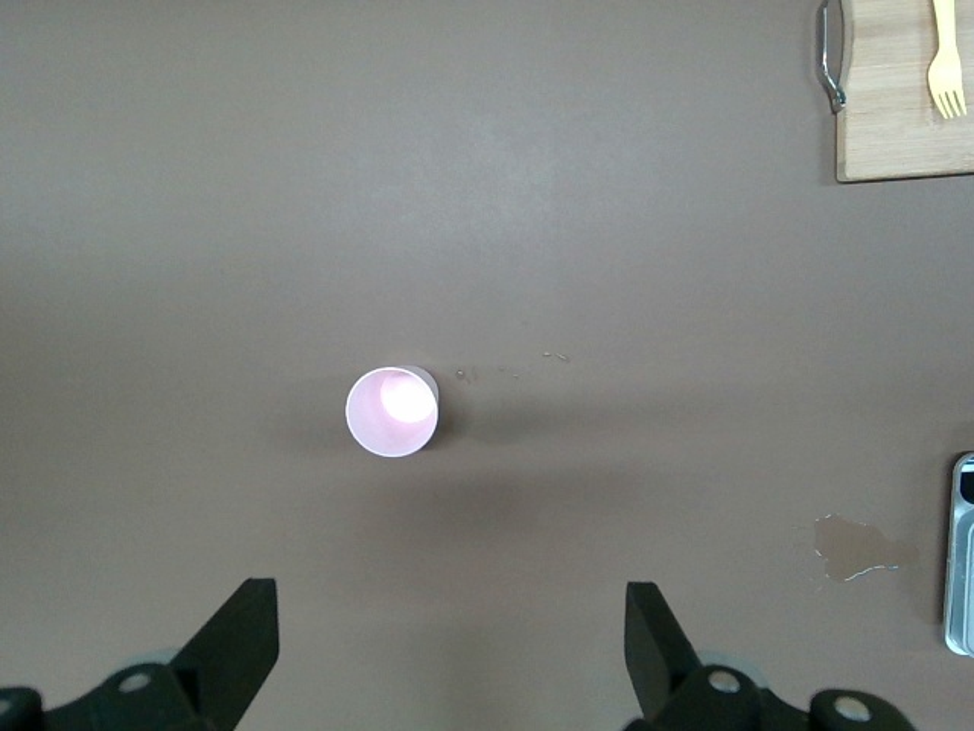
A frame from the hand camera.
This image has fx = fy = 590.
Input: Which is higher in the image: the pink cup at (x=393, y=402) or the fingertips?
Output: The pink cup at (x=393, y=402).
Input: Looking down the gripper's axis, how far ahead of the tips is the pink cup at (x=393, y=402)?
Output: 399 mm.
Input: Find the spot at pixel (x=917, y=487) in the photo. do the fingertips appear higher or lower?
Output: Lower.
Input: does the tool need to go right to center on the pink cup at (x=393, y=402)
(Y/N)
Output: N.
